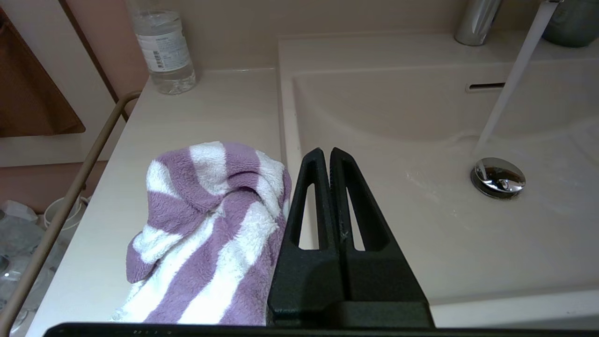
Of the beige counter seen at x=210, y=107 and the purple-and-white striped towel seen at x=206, y=229, the camera is closer to the purple-and-white striped towel.
In camera coordinates, pixel x=397, y=52 has a depth of 46 cm.
Measured point to point, pixel x=193, y=73 and the beige counter seen at x=210, y=107 are 8 cm apart.
